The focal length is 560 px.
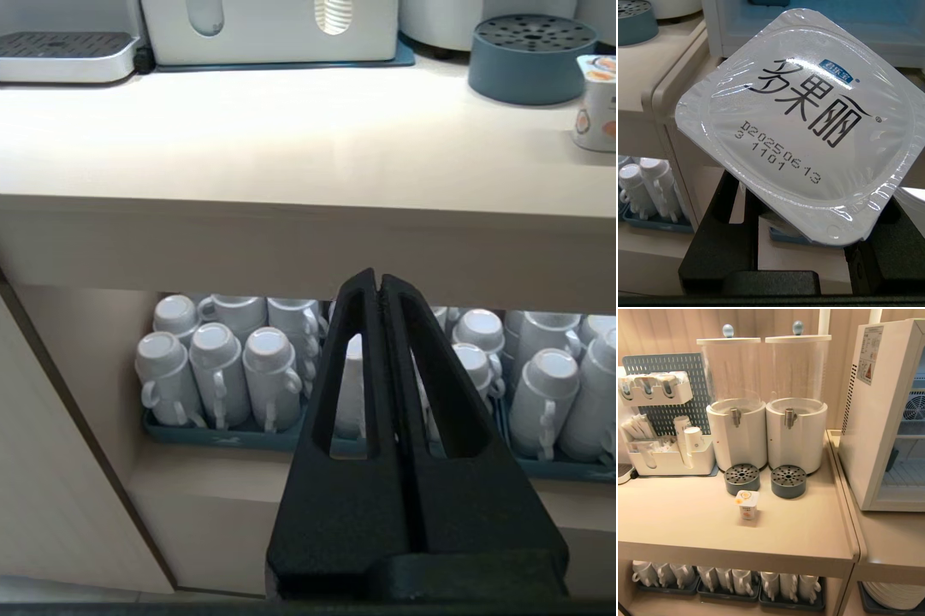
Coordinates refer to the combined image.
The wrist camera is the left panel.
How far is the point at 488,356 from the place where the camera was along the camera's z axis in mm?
751

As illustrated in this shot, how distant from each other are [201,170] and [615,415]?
1.957ft

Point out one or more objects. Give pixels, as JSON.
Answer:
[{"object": "mug shelf", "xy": [489, 499]}]

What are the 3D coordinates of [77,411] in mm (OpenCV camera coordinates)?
(-272, 122, 670)

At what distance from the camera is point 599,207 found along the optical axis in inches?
15.71

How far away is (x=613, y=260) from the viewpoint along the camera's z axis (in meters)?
0.416

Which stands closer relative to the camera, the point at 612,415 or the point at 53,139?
the point at 53,139

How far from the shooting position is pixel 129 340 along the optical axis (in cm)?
78.7

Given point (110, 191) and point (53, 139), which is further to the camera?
point (53, 139)

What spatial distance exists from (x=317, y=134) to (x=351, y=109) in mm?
64

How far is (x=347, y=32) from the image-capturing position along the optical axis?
612 mm

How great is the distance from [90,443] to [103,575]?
458 mm

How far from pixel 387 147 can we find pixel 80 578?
983 mm

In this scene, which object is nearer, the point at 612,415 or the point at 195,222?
the point at 195,222

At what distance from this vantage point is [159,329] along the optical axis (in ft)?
2.674

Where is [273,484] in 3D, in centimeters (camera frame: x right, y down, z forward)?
(-4.9, 25.1, 79.4)

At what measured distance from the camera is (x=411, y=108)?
1.774 ft

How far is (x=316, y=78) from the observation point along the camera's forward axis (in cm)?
60.8
